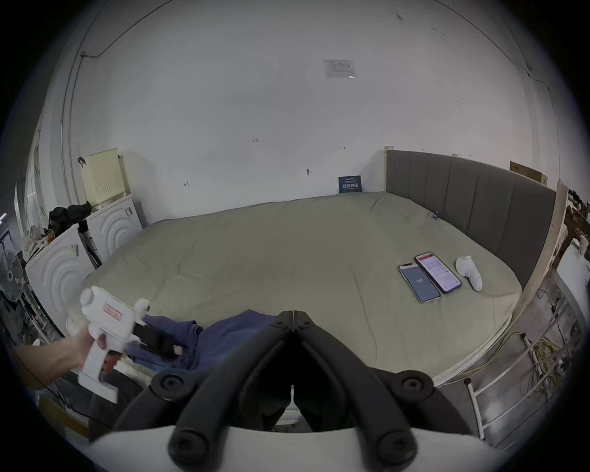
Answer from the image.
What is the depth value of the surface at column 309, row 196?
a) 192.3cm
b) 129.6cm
b
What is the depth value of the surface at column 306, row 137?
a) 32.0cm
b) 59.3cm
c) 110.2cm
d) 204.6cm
c
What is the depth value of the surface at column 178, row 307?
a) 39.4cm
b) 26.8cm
a
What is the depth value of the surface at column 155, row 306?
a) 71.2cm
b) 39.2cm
b
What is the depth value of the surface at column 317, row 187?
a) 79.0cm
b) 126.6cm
b
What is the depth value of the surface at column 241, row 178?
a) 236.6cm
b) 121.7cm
b
